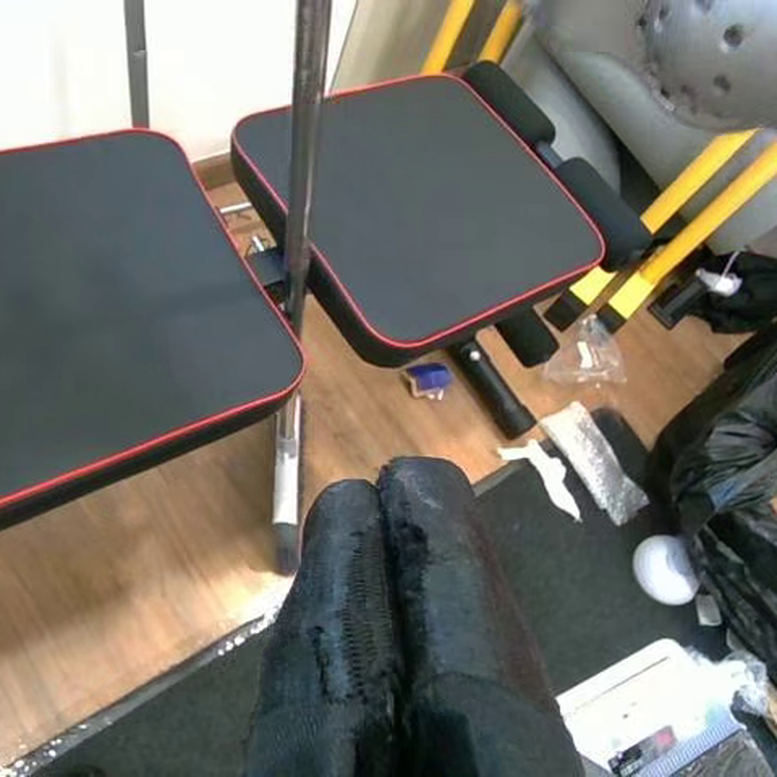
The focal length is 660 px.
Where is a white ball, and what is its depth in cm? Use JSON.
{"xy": [667, 568], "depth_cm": 93.2}
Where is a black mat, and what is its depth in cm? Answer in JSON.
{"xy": [146, 738], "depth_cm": 72.4}
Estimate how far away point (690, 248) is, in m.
1.154
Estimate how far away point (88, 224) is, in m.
0.484
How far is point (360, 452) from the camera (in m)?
0.963
